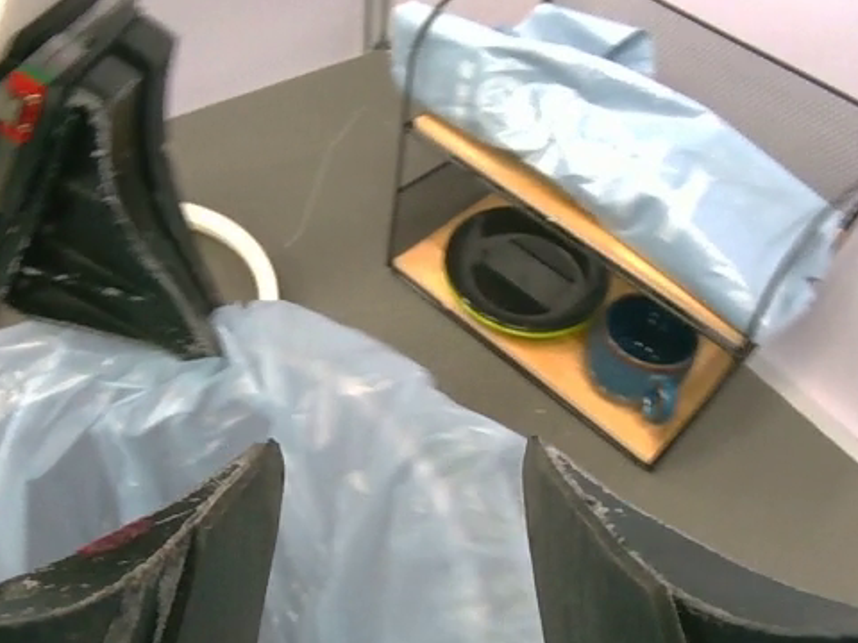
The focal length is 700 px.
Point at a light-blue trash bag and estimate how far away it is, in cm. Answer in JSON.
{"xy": [556, 88], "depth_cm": 45.7}
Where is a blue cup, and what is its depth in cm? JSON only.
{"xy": [640, 347], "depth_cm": 56.1}
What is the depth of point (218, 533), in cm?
9.9
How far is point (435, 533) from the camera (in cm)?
22.9
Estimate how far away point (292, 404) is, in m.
0.253
